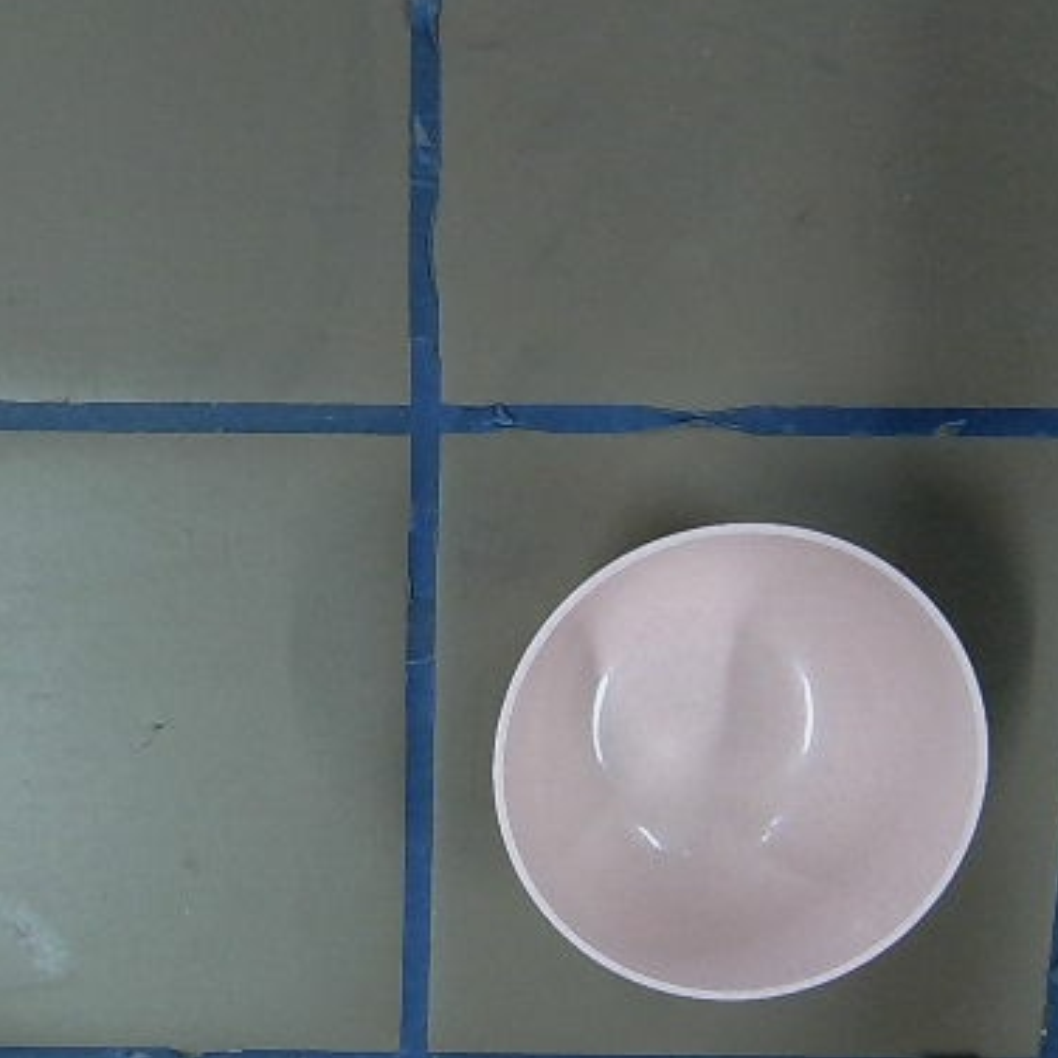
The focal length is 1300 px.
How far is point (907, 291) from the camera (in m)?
0.43
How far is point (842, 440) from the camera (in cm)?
44.4
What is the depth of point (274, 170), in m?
0.43
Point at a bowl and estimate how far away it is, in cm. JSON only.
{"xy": [744, 763], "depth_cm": 45.9}
